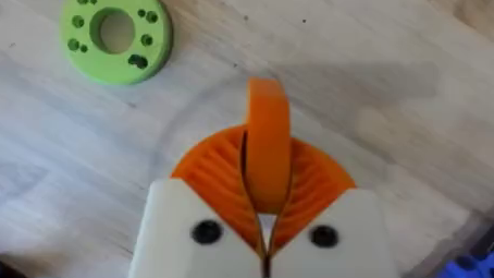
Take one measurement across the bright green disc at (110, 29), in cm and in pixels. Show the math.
Actual span ≈ 9.0 cm
Edge pixels: (60, 29), (171, 29)
Apparent span = 171 - 60 = 111 px
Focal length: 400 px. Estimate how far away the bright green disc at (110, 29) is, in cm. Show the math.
Depth = focal length · actual span / apparent span = 400 · 9.0 / 111 = 32.4 cm
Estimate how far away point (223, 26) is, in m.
0.342
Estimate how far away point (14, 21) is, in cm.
34.3
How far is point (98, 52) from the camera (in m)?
0.328
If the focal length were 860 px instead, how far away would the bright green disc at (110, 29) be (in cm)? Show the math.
Depth = focal length · actual span / apparent span = 860 · 9.0 / 111 = 69.7 cm
